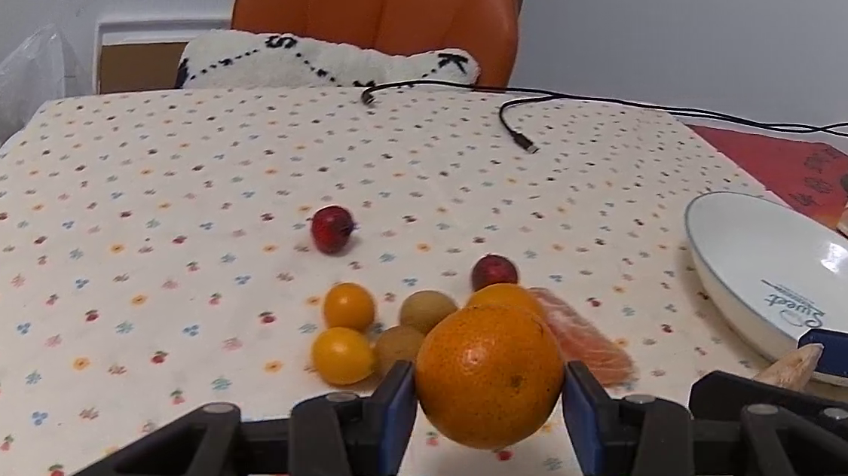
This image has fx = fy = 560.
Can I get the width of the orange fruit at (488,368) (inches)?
1.5 inches
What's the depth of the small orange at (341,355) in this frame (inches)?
8.6 inches
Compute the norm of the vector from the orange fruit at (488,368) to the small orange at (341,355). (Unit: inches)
4.1 inches
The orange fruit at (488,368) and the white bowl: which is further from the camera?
the white bowl
